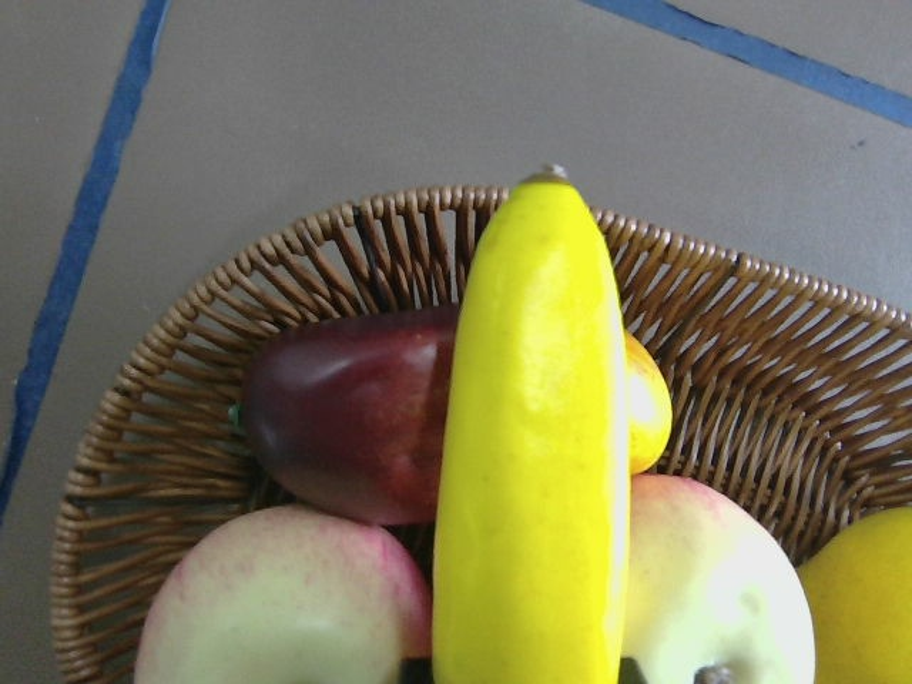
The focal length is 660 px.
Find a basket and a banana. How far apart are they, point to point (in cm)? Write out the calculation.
Basket: pixel (787, 366), depth ≈ 21.6 cm
Banana: pixel (533, 509), depth ≈ 12.5 cm
Offset in the image plane ≈ 9.6 cm
Depth offset = 21.6 − 12.5 = 9.1 cm
Distance = √(offset in the image plane² + depth offset²) = √(9.6² + 9.1²) = 13.2 cm
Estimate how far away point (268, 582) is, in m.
0.157
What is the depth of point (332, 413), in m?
0.166
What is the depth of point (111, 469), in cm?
18.4
